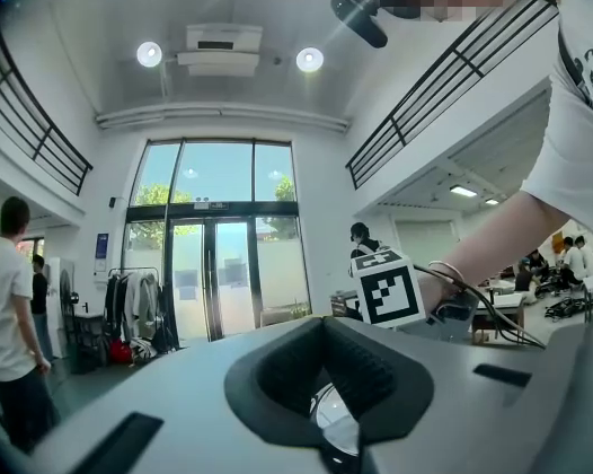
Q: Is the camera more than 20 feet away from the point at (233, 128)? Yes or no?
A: no
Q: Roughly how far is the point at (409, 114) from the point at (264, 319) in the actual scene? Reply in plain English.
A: Just about 14.7 feet.
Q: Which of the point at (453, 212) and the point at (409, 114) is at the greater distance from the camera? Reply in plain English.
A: My answer is the point at (453, 212).
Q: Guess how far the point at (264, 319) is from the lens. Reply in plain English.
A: The depth is 9.0 feet.
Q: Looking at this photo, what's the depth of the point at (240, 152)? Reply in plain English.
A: 13.2 feet or so.
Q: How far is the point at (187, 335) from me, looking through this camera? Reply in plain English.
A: Maybe 9.5 feet.
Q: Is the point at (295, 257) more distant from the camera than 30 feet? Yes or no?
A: no
